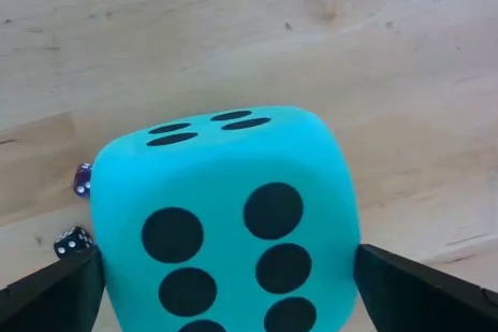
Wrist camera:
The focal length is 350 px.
| lateral move to align with the die at x=224, y=207 (cm; positive means right) | -0.3 |
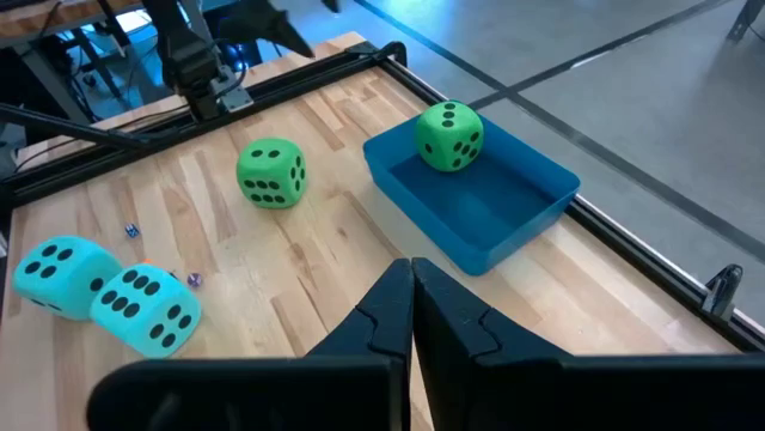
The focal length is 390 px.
| lateral move to align with the teal die at x=147, y=309 (cm; positive means right) | -25.8 |
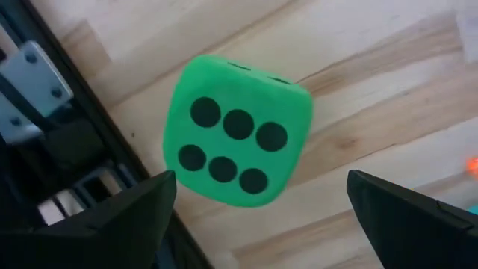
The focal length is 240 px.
| lateral move to align with the green die at x=240, y=116 (cm; positive means right) | -1.1 |
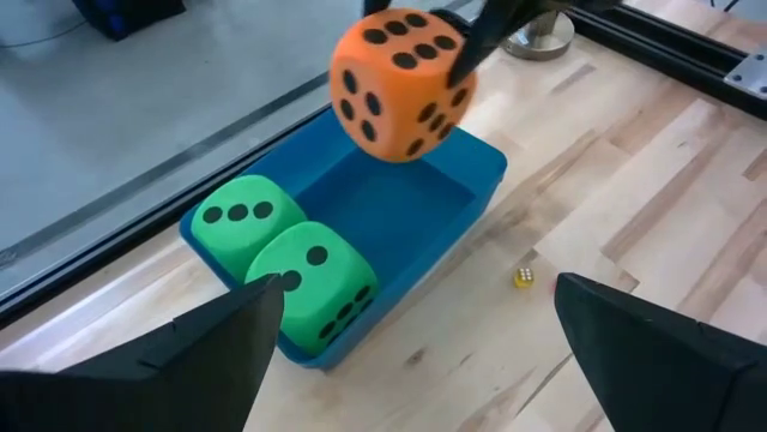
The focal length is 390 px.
| lateral move to align with the teal die at x=248, y=210 (cm; count right as positive) | -12.7 |
